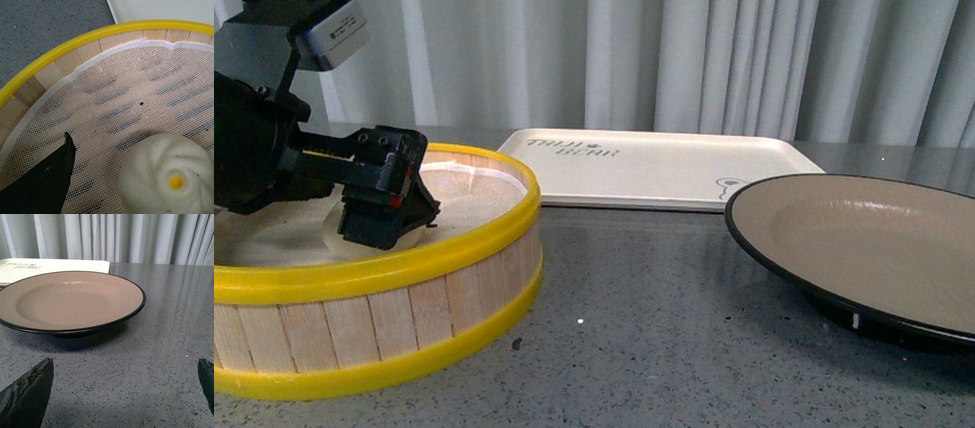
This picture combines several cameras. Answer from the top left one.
the cream-white bun near column 171, row 180 lateral position vs fingertips: Right by 0.009 m.
